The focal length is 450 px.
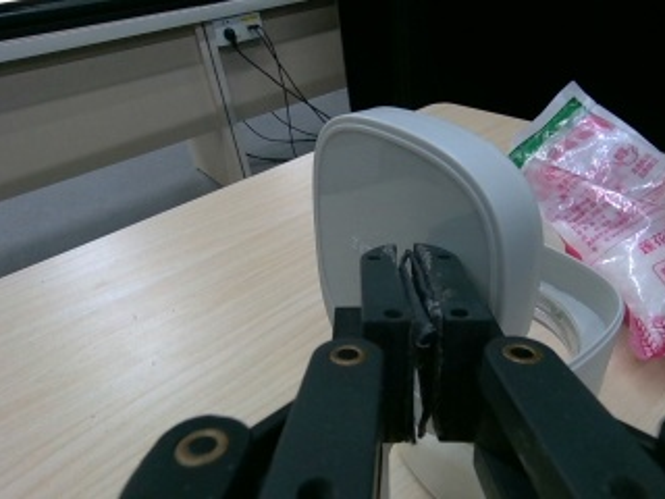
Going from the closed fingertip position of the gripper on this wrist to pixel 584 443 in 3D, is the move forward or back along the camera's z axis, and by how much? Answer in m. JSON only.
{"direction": "back", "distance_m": 0.061}

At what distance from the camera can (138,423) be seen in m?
0.270

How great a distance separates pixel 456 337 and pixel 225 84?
1.674 meters

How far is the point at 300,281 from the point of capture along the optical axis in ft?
1.164

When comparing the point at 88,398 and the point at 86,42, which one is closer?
the point at 88,398

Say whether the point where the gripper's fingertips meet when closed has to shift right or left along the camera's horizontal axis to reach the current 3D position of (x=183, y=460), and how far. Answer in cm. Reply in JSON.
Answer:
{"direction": "left", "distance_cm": 3.7}

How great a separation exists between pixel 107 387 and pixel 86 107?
1393 mm

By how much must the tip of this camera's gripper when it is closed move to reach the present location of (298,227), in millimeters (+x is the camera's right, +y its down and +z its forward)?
(-50, -28, 312)

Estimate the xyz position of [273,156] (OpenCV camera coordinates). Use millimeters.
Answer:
(-248, -396, 1960)

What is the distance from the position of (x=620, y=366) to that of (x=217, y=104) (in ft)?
5.232

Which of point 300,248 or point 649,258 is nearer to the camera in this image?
point 649,258

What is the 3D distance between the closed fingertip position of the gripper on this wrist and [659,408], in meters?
0.200

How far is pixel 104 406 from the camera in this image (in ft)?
0.933

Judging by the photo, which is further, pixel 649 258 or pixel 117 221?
pixel 117 221

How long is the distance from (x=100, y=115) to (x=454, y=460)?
1.582 metres

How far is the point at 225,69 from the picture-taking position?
1582 millimetres

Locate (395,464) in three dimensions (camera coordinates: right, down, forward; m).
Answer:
(0.032, 0.107, 0.222)

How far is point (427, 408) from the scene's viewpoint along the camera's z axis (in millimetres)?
84

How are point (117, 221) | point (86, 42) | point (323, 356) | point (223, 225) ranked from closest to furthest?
point (323, 356) → point (223, 225) → point (86, 42) → point (117, 221)

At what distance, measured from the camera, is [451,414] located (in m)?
0.080

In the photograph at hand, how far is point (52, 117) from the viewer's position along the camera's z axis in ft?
4.621

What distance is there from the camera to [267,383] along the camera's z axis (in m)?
0.278

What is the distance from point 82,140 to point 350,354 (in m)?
1.645

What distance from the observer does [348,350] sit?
0.071 metres

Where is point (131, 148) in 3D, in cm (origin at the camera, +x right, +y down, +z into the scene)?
(-66.1, -33.5, 155.2)

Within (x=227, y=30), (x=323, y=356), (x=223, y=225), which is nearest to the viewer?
(x=323, y=356)

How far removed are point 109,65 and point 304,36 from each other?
2.161ft
